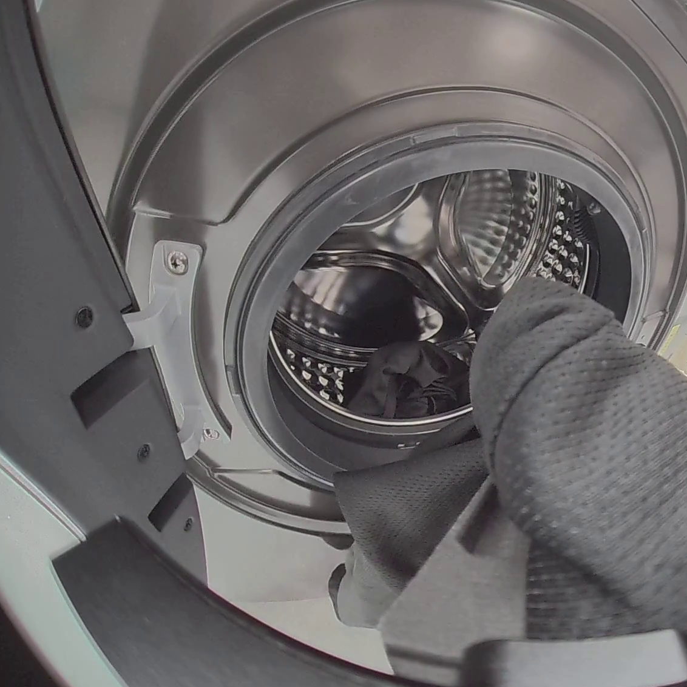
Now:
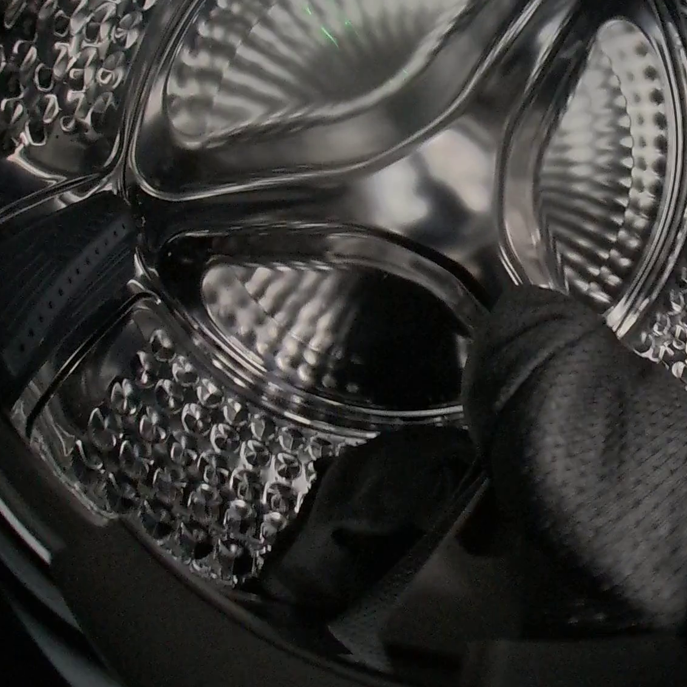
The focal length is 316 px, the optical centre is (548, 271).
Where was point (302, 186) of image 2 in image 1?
[339, 232]
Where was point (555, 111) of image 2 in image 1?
[461, 183]
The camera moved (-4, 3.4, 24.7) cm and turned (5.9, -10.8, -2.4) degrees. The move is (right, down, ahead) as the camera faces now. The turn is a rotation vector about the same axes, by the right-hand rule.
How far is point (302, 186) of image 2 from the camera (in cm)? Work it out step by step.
Match in image 1: (339, 232)
Lens distortion: too large to triangulate
Depth: about 16.7 cm
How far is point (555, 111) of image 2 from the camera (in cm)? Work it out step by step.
Match in image 1: (461, 183)
Lens distortion: too large to triangulate
Depth: about 21.6 cm
